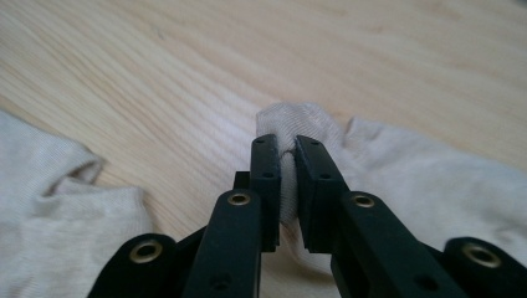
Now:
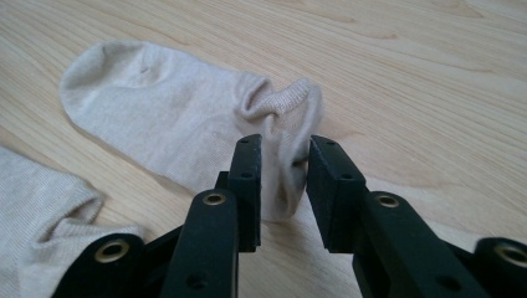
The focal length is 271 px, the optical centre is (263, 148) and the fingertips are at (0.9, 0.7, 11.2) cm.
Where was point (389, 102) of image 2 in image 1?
[373, 88]
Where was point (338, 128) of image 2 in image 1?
[327, 108]
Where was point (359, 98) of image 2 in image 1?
[347, 83]
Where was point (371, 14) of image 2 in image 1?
[360, 7]
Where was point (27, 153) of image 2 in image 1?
[24, 117]
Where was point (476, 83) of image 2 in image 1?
[450, 76]
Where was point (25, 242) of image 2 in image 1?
[26, 199]
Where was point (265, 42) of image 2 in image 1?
[261, 27]
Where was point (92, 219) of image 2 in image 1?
[91, 180]
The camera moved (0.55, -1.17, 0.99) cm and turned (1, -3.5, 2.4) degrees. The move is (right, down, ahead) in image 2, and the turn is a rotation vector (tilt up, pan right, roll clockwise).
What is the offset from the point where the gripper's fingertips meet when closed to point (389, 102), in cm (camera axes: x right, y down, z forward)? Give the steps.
Match in image 1: (373, 88)
Lens distortion: small
With the camera's turn undone = (373, 88) rotated by (-1, 3.5, -2.4) degrees = (390, 86)
Shift in y = 86 - 102 = -16 px
Pixels from centre = 86 - 148 = -62 px
Depth = (focal length * move down - pixels from centre * move ahead) / shift = (271 * (-1.17) - (-62) * 0.99) / (-16) = (-317.07 - (-61.38)) / (-16) = -255.69 / (-16) = 16.0 cm
Right of the camera = (x - centre x) * depth / focal length = (389 - 263) * 16.0 / 271 = 7.4 cm
Down from the camera = (y - centre y) * depth / focal length = (102 - 148) * 16.0 / 271 = -2.7 cm
Offset = (right, down, depth) - fingertips = (7.4, -2.7, 16.0) - (0.9, 0.7, 11.2) = (6.5, -3.4, 4.8) cm
Between the fingers? no
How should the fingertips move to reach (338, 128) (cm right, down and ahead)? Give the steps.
Match in image 1: (327, 108)
Lens distortion: small
With the camera's turn undone = (327, 108) rotated by (-1, 3.5, -2.4) degrees = (343, 109)
Shift in y = 109 - 128 = -19 px
Pixels from centre = 109 - 148 = -39 px
Depth = (focal length * move down - pixels from centre * move ahead) / shift = (271 * (-1.17) - (-39) * 0.99) / (-19) = (-317.07 - (-38.61)) / (-19) = -278.46 / (-19) = 14.7 cm
Right of the camera = (x - centre x) * depth / focal length = (338 - 263) * 14.7 / 271 = 4.1 cm
Down from the camera = (y - centre y) * depth / focal length = (128 - 148) * 14.7 / 271 = -1.1 cm
Offset = (right, down, depth) - fingertips = (4.1, -1.1, 14.7) - (0.9, 0.7, 11.2) = (3.2, -1.8, 3.5) cm
Between the fingers? no
